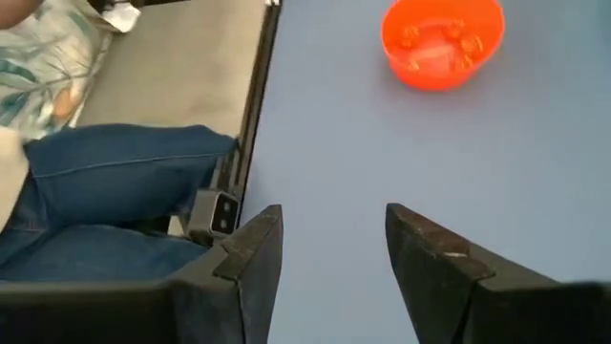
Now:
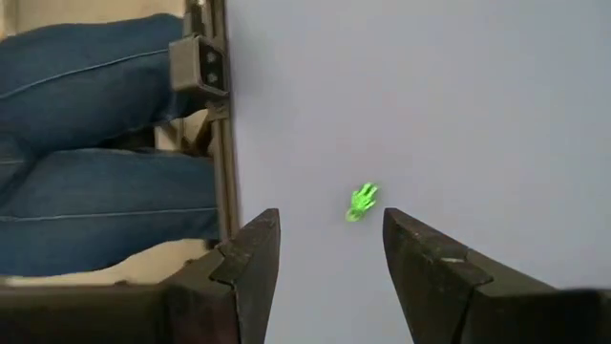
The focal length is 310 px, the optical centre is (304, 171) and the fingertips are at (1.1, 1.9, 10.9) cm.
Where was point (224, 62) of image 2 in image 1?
[238, 208]
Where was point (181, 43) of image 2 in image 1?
[206, 194]
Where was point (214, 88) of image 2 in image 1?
[222, 233]
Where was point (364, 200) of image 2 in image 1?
out of view
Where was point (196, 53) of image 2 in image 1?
[214, 205]
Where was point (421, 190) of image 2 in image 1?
out of view
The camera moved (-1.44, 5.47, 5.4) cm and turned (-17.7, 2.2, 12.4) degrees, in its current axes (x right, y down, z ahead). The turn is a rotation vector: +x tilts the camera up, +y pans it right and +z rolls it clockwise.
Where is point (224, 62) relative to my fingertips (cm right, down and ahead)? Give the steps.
Same point in image 1: (238, 208)
Lens distortion: small
Corrected for the turn = (238, 208) rotated by (17.7, -2.2, -12.4) degrees = (224, 127)
Disparity in y = 127 - 62 = 65 px
Pixels from centre = 127 - 171 = -44 px
Depth = (focal length × move down - pixels from centre × move ahead) / disparity = (310 × 5.47 - (-44) × 5.4) / 65 = (1695.7 - (-237.6)) / 65 = 1933.3 / 65 = 29.7 cm
Right of the camera = (x - centre x) × depth / focal length = (224 - 304) × 29.7 / 310 = -7.7 cm
Down from the camera = (y - centre y) × depth / focal length = (62 - 171) × 29.7 / 310 = -10.4 cm
Offset = (right, down, depth) - fingertips = (-7.7, -10.4, 29.7) - (1.1, 1.9, 10.9) = (-8.8, -12.3, 18.8) cm
Between the fingers? no
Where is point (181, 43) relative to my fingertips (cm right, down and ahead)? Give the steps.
Same point in image 1: (206, 194)
Lens distortion: small
Corrected for the turn = (206, 194) rotated by (17.7, -2.2, -12.4) degrees = (188, 120)
Disparity in y = 120 - 43 = 77 px
Pixels from centre = 120 - 171 = -51 px
Depth = (focal length × move down - pixels from centre × move ahead) / disparity = (310 × 5.47 - (-51) × 5.4) / 77 = (1695.7 - (-275.4)) / 77 = 1971.1 / 77 = 25.6 cm
Right of the camera = (x - centre x) × depth / focal length = (181 - 304) × 25.6 / 310 = -10.2 cm
Down from the camera = (y - centre y) × depth / focal length = (43 - 171) × 25.6 / 310 = -10.6 cm
Offset = (right, down, depth) - fingertips = (-10.2, -10.6, 25.6) - (1.1, 1.9, 10.9) = (-11.3, -12.5, 14.7) cm
Between the fingers? no
